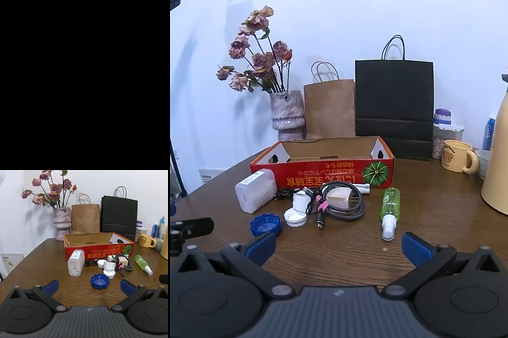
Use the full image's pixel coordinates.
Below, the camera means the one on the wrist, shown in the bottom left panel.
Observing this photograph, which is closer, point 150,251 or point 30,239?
point 150,251

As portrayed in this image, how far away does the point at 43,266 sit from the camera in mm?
377

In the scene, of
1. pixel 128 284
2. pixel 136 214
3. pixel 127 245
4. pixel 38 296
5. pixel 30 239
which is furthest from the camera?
pixel 30 239

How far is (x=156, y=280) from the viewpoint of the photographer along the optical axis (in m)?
0.270

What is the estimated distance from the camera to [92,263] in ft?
1.213

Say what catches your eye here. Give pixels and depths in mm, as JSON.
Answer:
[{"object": "blue cap", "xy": [100, 281], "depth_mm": 275}]

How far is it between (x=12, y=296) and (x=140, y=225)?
78.1cm

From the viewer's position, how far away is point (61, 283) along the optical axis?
0.284 m

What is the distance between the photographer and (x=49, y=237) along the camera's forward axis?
0.799 meters

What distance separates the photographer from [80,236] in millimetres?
598

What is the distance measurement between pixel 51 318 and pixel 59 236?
66.9 centimetres

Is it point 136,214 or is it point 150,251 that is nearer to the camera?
point 150,251

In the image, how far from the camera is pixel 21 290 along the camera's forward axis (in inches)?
2.84

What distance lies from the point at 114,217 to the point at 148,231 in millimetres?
405

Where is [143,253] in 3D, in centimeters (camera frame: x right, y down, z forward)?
(34.7, -0.3, 48.4)

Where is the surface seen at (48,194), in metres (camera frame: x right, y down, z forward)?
(-0.239, -0.386, 0.511)

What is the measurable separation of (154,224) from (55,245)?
0.871 meters

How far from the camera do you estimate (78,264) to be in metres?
0.301
